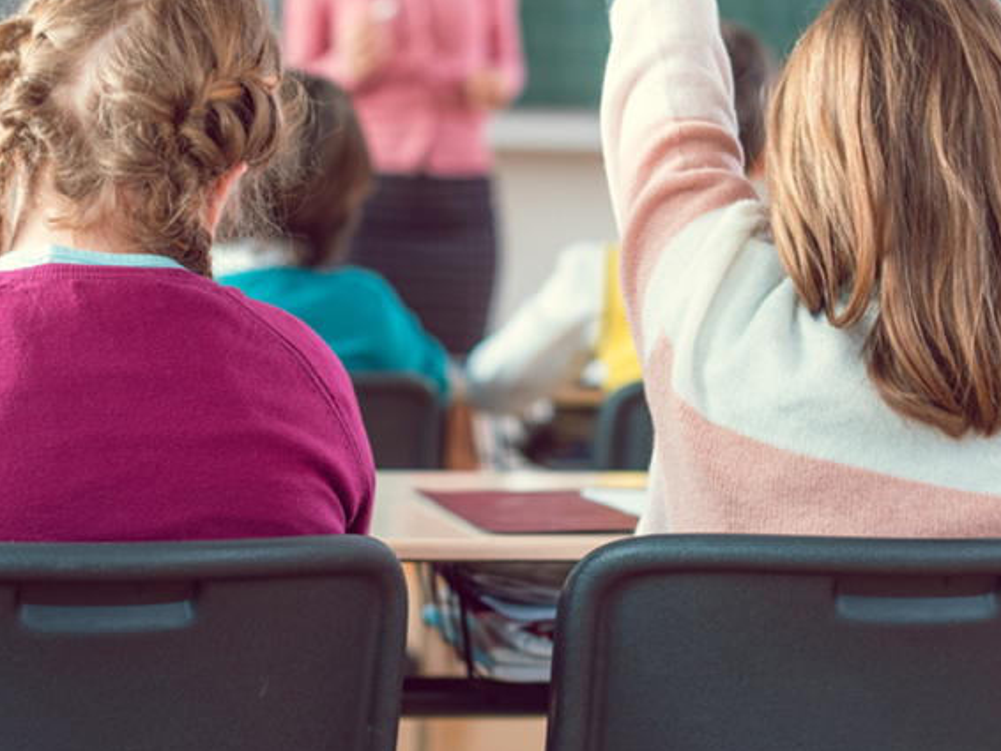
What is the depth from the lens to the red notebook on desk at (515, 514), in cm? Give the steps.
Edges: (417, 491), (639, 517)
True size across the view ≈ 19.0 cm
Size in pixels = √((639 − 417)² + (517 − 491)²) = 224 px
Focal length ≈ 1710 px
Depth = focal length × true size / size in pixels = 1710 × 19.0 / 224 = 145.0 cm
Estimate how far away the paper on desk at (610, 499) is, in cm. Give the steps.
Edges: (582, 496), (647, 497)
True size across the view ≈ 6.0 cm
Size in pixels = √((647 − 582)² + (497 − 496)²) = 65 px
Depth = focal length × true size / size in pixels = 1710 × 6.0 / 65 = 157.8 cm
